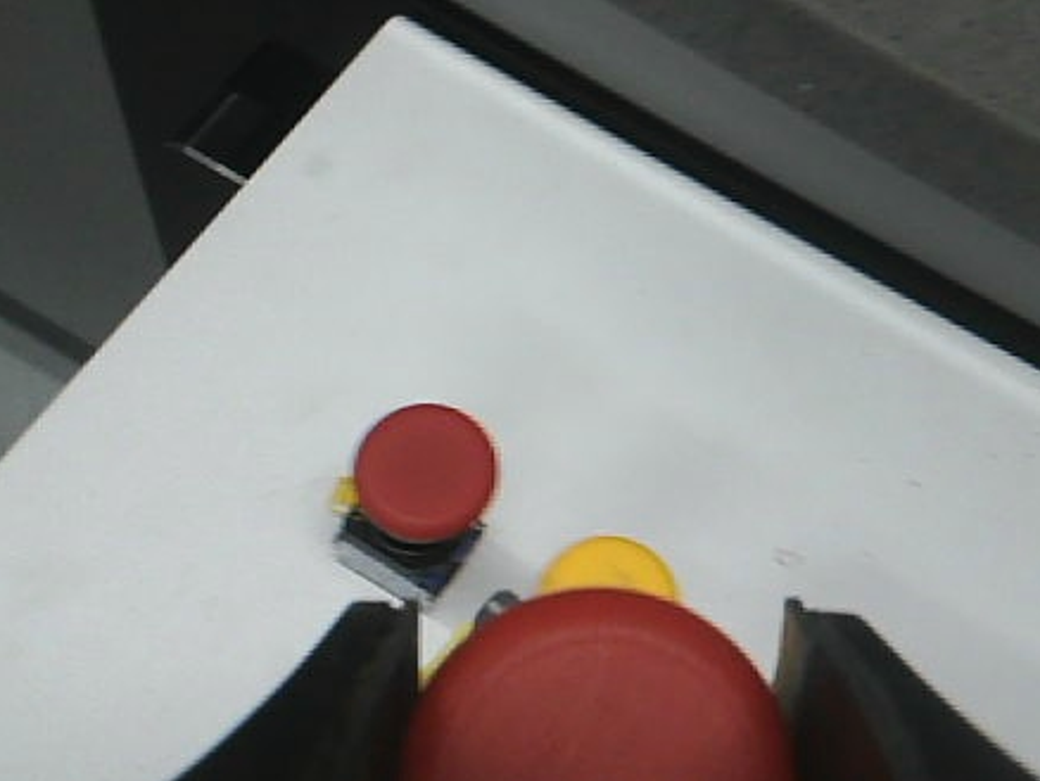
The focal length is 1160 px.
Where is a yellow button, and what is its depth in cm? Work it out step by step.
Position in the image: (601, 563)
Edge pixels: (555, 562), (669, 569)
Size in the image = √((669 − 555)² + (569 − 562)²) = 114 px
Physical size ≈ 3.0 cm
Depth = focal length × physical size ÷ size in the image = 1160 × 3.0 ÷ 114 = 30.5 cm
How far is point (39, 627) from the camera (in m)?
0.341
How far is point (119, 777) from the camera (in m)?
0.329
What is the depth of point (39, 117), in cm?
70.1
